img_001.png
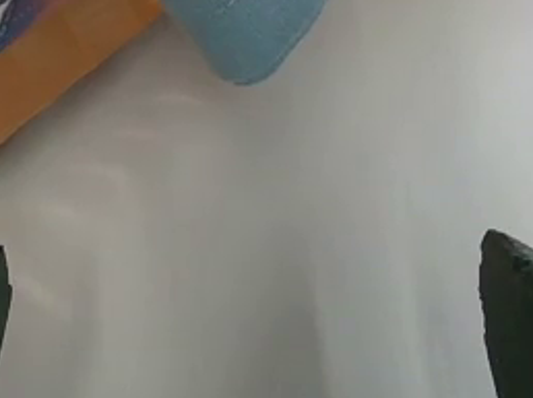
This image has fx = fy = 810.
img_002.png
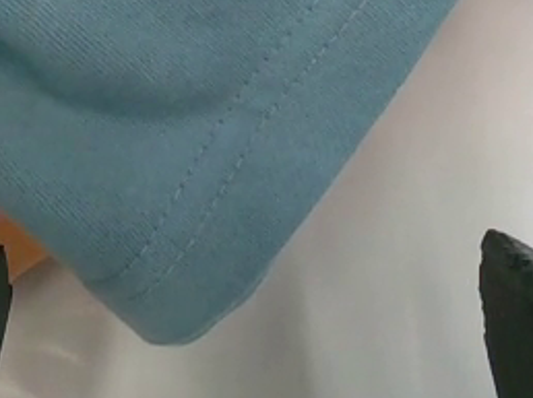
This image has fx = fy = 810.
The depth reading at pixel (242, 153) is 134 millimeters.
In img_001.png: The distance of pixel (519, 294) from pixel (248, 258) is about 111 millimeters.
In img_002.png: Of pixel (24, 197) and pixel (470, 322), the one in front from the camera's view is pixel (24, 197).
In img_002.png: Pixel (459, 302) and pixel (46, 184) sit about 150 millimeters from each other.
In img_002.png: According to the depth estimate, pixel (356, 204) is 251 millimeters from the camera.
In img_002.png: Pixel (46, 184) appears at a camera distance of 118 millimeters.
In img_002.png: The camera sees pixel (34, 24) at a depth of 107 millimeters.
